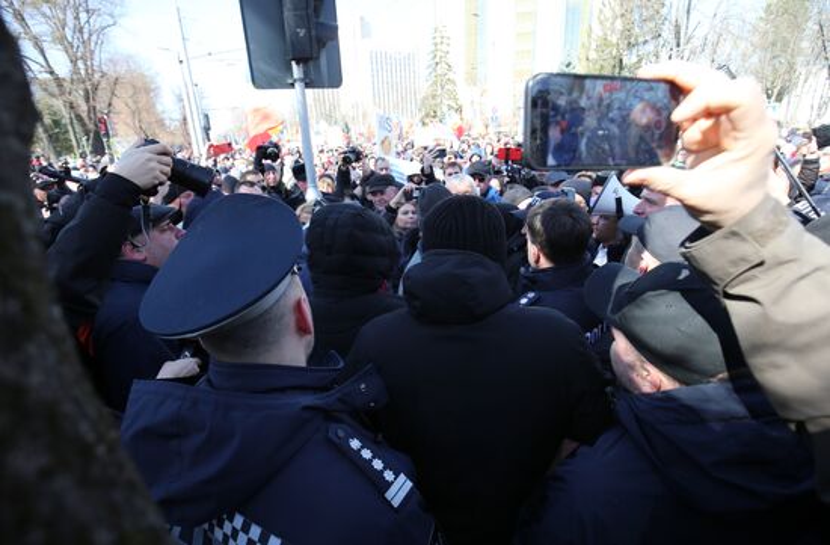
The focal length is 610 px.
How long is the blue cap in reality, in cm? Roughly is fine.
31 cm
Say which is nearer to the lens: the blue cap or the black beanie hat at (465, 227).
the blue cap
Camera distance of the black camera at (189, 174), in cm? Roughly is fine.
154 cm
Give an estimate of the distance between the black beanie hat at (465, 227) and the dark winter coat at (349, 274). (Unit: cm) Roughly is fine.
33 cm
